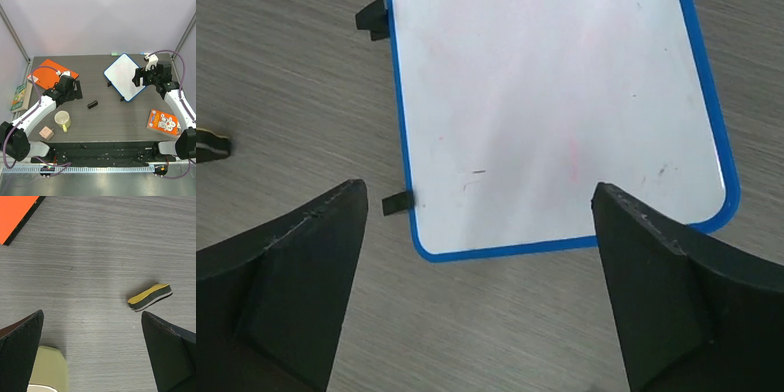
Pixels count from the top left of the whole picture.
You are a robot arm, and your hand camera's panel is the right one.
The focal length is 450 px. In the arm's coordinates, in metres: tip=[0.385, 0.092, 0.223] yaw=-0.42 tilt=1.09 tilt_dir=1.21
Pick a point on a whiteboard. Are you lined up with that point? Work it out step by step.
Whiteboard: at (553, 58)
Spot straight below the gripper: (502, 211)
Error right in the picture: about 0.031 m
Error up in the picture: about 0.087 m
Picture right, in the arm's axes = (cos(yaw), sin(yaw)) = (cos(-0.42), sin(-0.42)) = (0.913, -0.408)
Picture up, in the arm's axes = (-sin(yaw), cos(yaw)) = (0.408, 0.913)
Move = error right * picture right + error up * picture up = 0.031 * (0.913, -0.408) + 0.087 * (0.408, 0.913) = (0.064, 0.067) m
Goal = tip + move = (0.385, 0.092) + (0.064, 0.067) = (0.449, 0.159) m
Length of the move = sqrt(0.064^2 + 0.067^2) = 0.093 m
Lined up (within 0.02 m)? 0.093 >= 0.02, so no
